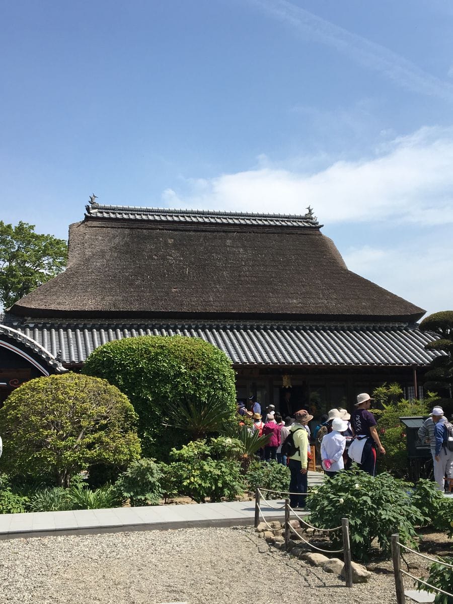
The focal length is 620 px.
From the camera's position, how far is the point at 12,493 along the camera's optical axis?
10.0m

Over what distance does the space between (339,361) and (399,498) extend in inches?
469

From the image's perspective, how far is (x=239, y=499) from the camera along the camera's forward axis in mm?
10688

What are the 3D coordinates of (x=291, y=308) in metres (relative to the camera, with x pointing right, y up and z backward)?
(2.20, -0.21, -20.77)

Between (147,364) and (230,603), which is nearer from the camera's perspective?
(230,603)

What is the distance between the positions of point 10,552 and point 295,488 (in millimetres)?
4387

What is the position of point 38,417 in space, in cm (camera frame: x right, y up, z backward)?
(-319, -196, -1044)

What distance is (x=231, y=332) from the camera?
1991cm

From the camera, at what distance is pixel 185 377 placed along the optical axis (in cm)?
1236

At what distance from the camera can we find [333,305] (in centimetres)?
2127

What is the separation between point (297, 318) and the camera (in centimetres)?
2100

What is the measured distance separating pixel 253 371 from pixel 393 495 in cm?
1236

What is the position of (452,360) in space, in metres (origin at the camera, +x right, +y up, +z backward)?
(5.48, -1.41, -14.95)

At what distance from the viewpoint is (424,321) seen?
15211mm

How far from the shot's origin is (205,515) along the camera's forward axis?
8.71 meters

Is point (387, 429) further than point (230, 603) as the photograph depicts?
Yes

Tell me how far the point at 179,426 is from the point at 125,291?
8.36 meters

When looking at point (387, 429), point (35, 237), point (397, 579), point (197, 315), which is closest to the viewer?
point (397, 579)

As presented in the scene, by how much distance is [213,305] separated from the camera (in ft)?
65.6

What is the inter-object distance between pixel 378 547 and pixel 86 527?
364 cm

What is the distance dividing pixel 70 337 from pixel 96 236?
5.62 m

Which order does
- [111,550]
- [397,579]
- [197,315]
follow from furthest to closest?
[197,315] > [111,550] > [397,579]

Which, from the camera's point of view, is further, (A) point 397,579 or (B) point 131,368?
(B) point 131,368
